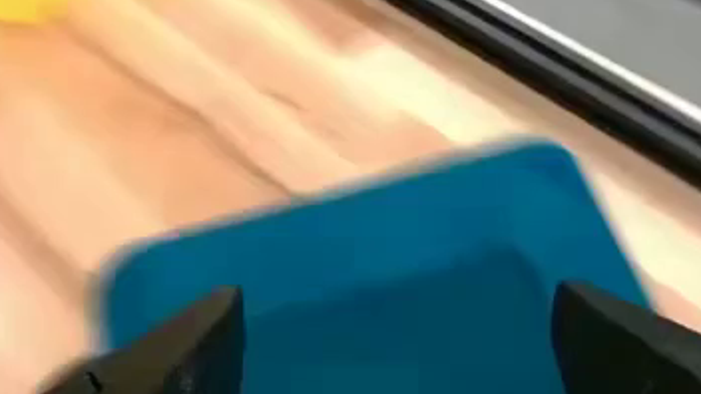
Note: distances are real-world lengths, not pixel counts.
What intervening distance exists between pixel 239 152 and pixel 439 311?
13.5 cm

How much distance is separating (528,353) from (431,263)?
5.8 cm

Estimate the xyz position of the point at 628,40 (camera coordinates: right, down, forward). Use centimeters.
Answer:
(57.0, -32.0, 133.4)

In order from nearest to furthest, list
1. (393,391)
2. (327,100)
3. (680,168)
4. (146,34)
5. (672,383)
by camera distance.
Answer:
(672,383) < (393,391) < (680,168) < (327,100) < (146,34)

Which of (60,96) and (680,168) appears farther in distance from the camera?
(60,96)

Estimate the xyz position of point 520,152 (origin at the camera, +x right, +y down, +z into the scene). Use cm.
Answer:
(6.7, -1.8, 25.7)

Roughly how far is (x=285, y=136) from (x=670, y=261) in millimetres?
198

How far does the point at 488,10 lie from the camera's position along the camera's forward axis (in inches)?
14.42

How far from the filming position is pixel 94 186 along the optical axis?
0.34m

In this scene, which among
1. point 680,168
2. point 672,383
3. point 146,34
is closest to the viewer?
point 672,383

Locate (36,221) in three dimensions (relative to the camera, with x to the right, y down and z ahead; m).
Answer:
(-0.161, 0.013, 0.332)

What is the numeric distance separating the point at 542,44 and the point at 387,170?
4.32 inches

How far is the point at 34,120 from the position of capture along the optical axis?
367mm

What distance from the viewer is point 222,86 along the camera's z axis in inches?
14.51

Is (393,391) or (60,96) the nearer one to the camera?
(393,391)

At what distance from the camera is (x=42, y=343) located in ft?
0.98

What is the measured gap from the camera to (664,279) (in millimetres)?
290

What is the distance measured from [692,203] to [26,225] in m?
0.33

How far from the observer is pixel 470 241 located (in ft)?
0.97

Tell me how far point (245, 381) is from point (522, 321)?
4.86 inches

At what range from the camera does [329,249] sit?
0.28m

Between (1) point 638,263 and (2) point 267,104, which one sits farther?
(2) point 267,104

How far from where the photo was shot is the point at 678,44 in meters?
1.32
